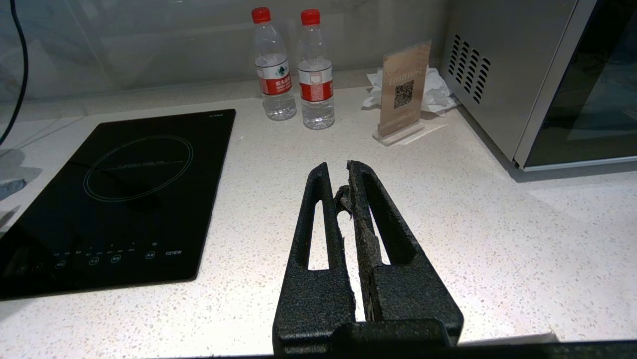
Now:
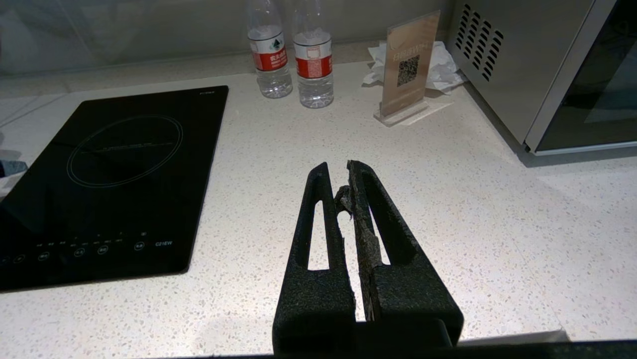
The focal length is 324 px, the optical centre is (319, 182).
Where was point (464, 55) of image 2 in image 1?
[456, 80]
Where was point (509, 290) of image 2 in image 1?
[501, 296]
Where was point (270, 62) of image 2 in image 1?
[276, 86]
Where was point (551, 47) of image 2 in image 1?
[532, 71]
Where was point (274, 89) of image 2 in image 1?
[279, 111]
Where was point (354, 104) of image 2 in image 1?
[354, 126]
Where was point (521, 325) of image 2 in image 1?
[513, 328]
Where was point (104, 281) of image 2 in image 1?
[116, 288]
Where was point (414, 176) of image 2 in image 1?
[411, 191]
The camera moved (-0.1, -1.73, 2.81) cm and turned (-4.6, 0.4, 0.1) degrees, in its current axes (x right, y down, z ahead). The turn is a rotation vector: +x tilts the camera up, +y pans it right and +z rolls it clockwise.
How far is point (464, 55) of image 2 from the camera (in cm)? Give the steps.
Match in image 1: (456, 80)
Lens distortion: small
Corrected for the turn = (456, 80) rotated by (4.6, -0.4, -0.1) degrees = (457, 51)
Parallax in x = 457 − 464 = -7 px, too small to triangulate
Estimated depth ≈ 59.2 cm
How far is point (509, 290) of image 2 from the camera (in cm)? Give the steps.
Match in image 1: (501, 296)
Lens distortion: small
Corrected for the turn = (501, 296) rotated by (4.6, -0.4, -0.1) degrees = (494, 267)
Parallax in y = 267 − 290 = -23 px
Pixels from centre = 267 − 182 = 85 px
Depth = (focal length × move down − pixels from centre × move ahead) ÷ parallax = (324 × (-1.73) − 85 × 2.81) ÷ (-23) = (-560.52 − 238.85) ÷ (-23) = -799.37 ÷ (-23) = 34.8 cm
